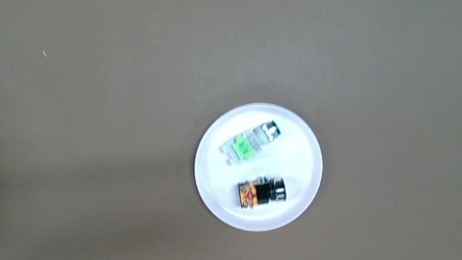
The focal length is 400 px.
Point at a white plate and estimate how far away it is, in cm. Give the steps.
Pixel: (294, 158)
Edges: (196, 183), (320, 151)
Span in the image = sqrt((320 - 196)**2 + (183 - 151)**2) = 128 px
Real span ~ 18.4 cm
Distance = focal length * real span / span in the image = 400 * 18.4 / 128 = 57.5 cm
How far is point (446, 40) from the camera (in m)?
0.568
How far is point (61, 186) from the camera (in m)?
0.598
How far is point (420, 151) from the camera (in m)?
0.595
